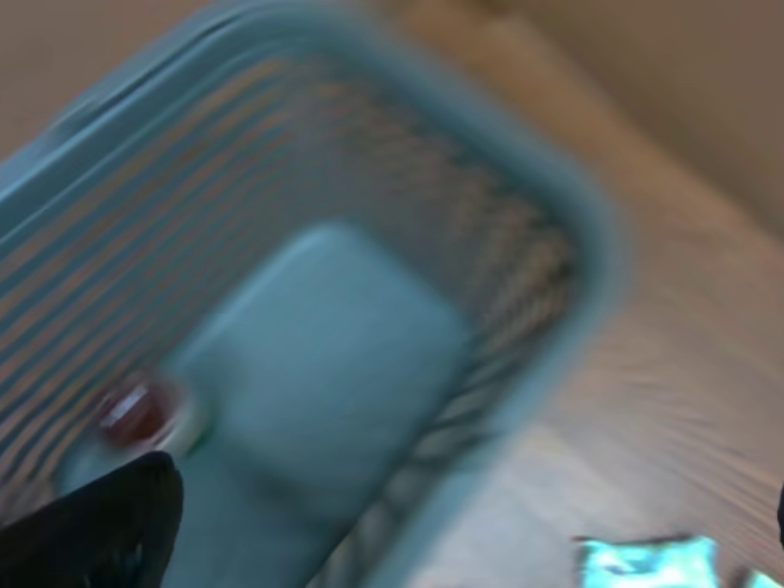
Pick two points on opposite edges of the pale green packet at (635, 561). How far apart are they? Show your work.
Physical size: about 13.1 cm
Endpoints: (582, 561), (712, 561)
Apparent size = 712 - 582 = 130 px
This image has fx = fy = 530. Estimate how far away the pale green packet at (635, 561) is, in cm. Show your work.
Distance = focal length * physical size / apparent size = 530 * 13.1 / 130 = 53.4 cm
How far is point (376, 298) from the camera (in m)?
0.534
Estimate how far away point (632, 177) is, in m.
0.648
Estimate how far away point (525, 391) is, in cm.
26.4
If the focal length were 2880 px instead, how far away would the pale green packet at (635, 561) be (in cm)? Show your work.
Distance = focal length * physical size / apparent size = 2880 * 13.1 / 130 = 290.2 cm
